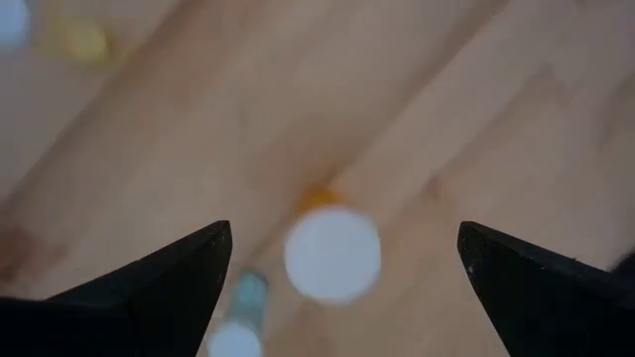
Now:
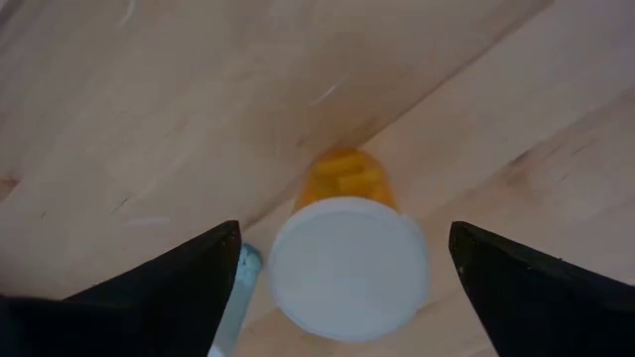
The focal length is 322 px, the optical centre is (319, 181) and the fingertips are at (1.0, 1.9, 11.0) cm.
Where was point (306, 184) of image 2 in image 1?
[295, 216]
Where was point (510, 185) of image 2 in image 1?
[430, 197]
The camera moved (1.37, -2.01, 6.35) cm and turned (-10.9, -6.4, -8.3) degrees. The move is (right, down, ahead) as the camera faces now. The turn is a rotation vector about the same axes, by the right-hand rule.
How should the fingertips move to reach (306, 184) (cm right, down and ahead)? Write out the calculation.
Same point in image 1: (295, 216)
Lens distortion: small
Without the rotation = (295, 216) rotated by (10.9, 6.4, 8.3) degrees = (331, 153)
Shift in y = 153 − 184 = -31 px
Pixels from centre = 153 − 181 = -28 px
Depth = (focal length × move down − pixels from centre × move ahead) ÷ shift = (322 × (-2.01) − (-28) × 6.35) ÷ (-31) = (-647.22 − (-177.8)) ÷ (-31) = -469.42 ÷ (-31) = 15.1 cm
Right of the camera = (x − centre x) × depth ÷ focal length = (306 − 319) × 15.1 ÷ 322 = -0.6 cm
Down from the camera = (y − centre y) × depth ÷ focal length = (184 − 181) × 15.1 ÷ 322 = 0.1 cm
From the fingertips = (right, down, depth) − fingertips = (-0.6, 0.1, 15.1) − (1.0, 1.9, 11.0) = (-1.6, -1.8, 4.1) cm
Is that point where the fingertips would close? no
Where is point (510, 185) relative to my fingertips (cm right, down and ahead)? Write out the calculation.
Same point in image 1: (430, 197)
Lens distortion: small
Without the rotation = (430, 197) rotated by (10.9, 6.4, 8.3) degrees = (473, 154)
Shift in x = 473 − 510 = -37 px
Pixels from centre = 473 − 319 = 154 px
Depth = (focal length × move right − pixels from centre × move ahead) ÷ shift = (322 × 1.37 − 154 × 6.35) ÷ (-37) = (441.14 − 977.9) ÷ (-37) = -536.76 ÷ (-37) = 14.5 cm
Right of the camera = (x − centre x) × depth ÷ focal length = (510 − 319) × 14.5 ÷ 322 = 8.6 cm
Down from the camera = (y − centre y) × depth ÷ focal length = (185 − 181) × 14.5 ÷ 322 = 0.2 cm
From the fingertips = (right, down, depth) − fingertips = (8.6, 0.2, 14.5) − (1.0, 1.9, 11.0) = (7.6, -1.7, 3.5) cm
Is that point where the fingertips would close? no
